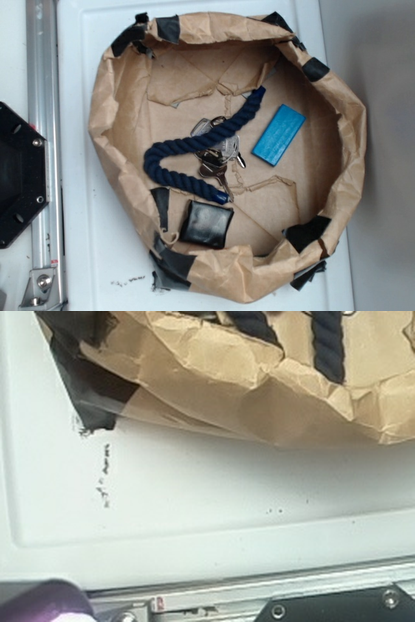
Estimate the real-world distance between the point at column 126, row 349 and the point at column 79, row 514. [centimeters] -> Around 13.4 centimeters, point to point.
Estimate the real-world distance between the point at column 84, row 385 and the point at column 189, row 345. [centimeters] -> Around 11.7 centimeters, point to point.
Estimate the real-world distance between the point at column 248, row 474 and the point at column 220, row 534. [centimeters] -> Around 3.8 centimeters, point to point.
